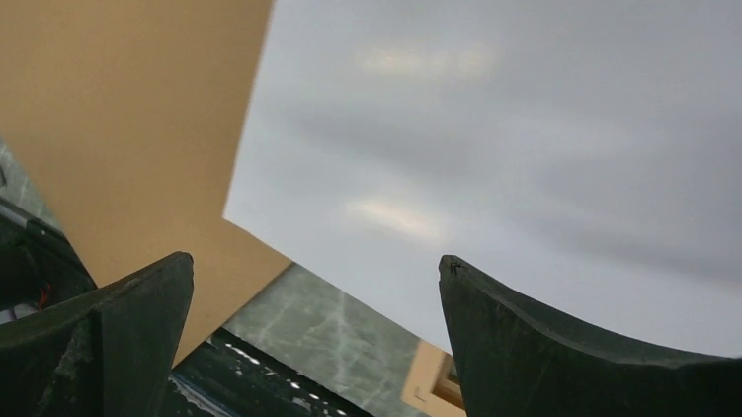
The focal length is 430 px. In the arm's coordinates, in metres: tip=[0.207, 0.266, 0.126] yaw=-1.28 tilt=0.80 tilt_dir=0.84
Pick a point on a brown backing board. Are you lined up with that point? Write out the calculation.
Brown backing board: pixel (106, 60)
Spot straight below the gripper: (416, 203)
Offset right in the picture: about -0.246 m
Offset up in the picture: about 0.091 m
Picture right, in the arm's axes = (cos(yaw), sin(yaw)) = (cos(-1.28), sin(-1.28)) = (0.287, -0.958)
Picture up, in the arm's axes = (-sin(yaw), cos(yaw)) = (0.958, 0.287)
Move = offset right * picture right + offset up * picture up = -0.246 * (0.287, -0.958) + 0.091 * (0.958, 0.287) = (0.017, 0.262) m
Target = tip + move = (0.207, 0.266) + (0.017, 0.262) = (0.224, 0.528) m
Distance to move = sqrt(0.017^2 + 0.262^2) = 0.263 m
Lined up (within 0.02 m)? 0.263 >= 0.02, so no
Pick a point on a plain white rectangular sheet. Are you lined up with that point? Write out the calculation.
Plain white rectangular sheet: pixel (496, 113)
Spot straight below the gripper: (416, 203)
Offset right in the picture: about 0.040 m
Offset up in the picture: about 0.051 m
Picture right, in the arm's axes = (cos(yaw), sin(yaw)) = (cos(-1.28), sin(-1.28)) = (0.287, -0.958)
Picture up, in the arm's axes = (-sin(yaw), cos(yaw)) = (0.958, 0.287)
Move = offset right * picture right + offset up * picture up = 0.040 * (0.287, -0.958) + 0.051 * (0.958, 0.287) = (0.060, -0.024) m
Target = tip + move = (0.207, 0.266) + (0.060, -0.024) = (0.267, 0.242) m
Distance to move = sqrt(0.060^2 + (-0.024)^2) = 0.065 m
Lined up (within 0.02 m)? 0.065 >= 0.02, so no
